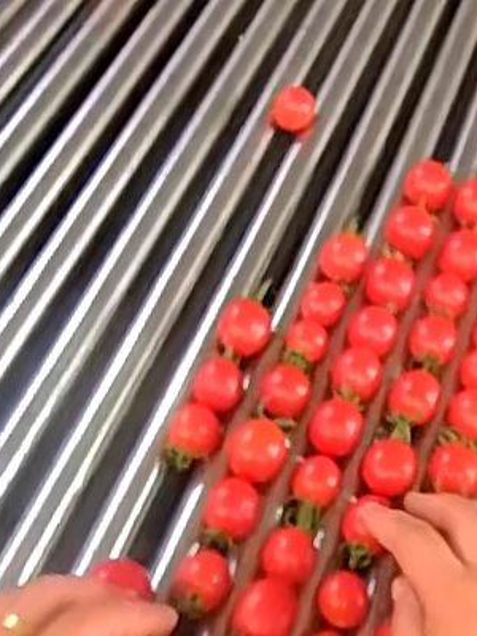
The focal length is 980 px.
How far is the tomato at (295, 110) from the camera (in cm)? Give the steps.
Opposite edges: (293, 85), (293, 134)
Actual size ≈ 3.1 cm
Apparent size = 134 − 85 = 49 px
Depth = focal length × actual size / apparent size = 980 × 3.1 / 49 = 62.0 cm
